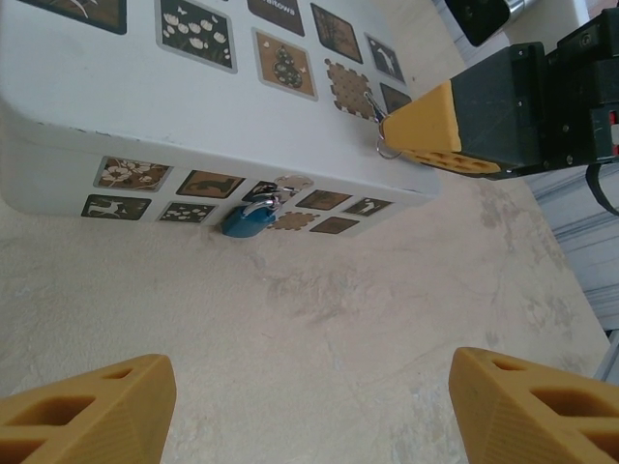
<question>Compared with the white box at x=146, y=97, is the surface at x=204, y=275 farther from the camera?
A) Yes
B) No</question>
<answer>A</answer>
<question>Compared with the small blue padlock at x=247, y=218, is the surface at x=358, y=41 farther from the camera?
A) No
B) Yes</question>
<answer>B</answer>
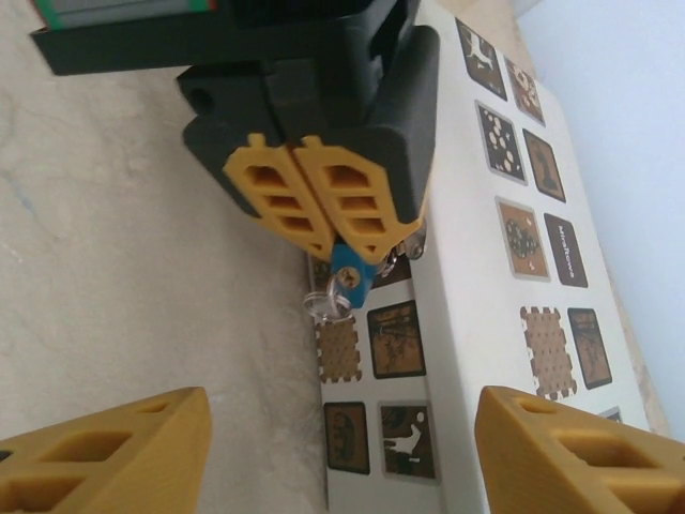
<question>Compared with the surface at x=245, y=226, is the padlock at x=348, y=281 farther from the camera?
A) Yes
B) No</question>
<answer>B</answer>
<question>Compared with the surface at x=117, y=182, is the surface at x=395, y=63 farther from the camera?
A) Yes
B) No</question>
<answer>B</answer>
